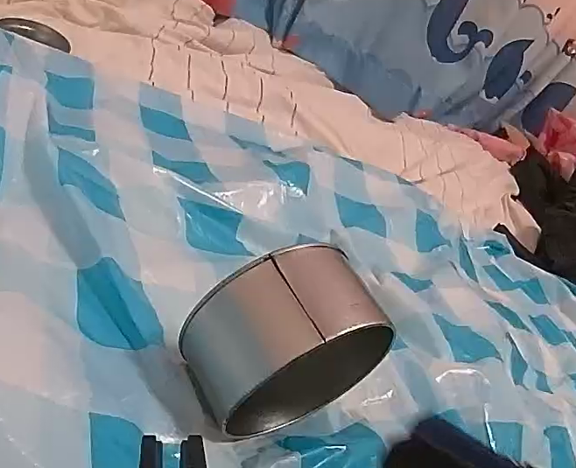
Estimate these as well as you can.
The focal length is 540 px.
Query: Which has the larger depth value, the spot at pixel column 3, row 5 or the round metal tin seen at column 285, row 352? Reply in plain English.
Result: Looks like the spot at pixel column 3, row 5.
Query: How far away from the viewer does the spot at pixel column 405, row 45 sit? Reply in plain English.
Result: Estimated at 105.8 cm.
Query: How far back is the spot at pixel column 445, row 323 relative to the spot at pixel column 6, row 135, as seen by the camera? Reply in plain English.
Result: Around 11.0 cm, I think.
